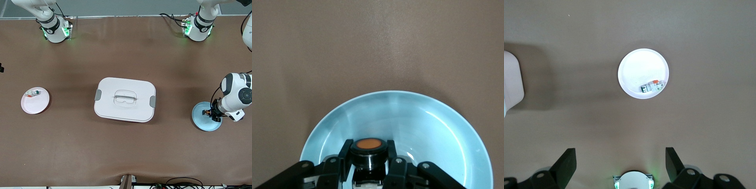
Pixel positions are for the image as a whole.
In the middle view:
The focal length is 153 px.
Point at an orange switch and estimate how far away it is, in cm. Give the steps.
Position in the image: (369, 143)
Edges: (356, 143), (381, 143)
Size in the image = 381 − 356 = 25 px
Real size ≈ 2.4 cm
Distance from the camera = focal length × real size / size in the image = 153 × 2.4 / 25 = 14.7 cm
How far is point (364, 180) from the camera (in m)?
0.126
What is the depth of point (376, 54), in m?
0.150
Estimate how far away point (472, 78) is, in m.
0.149
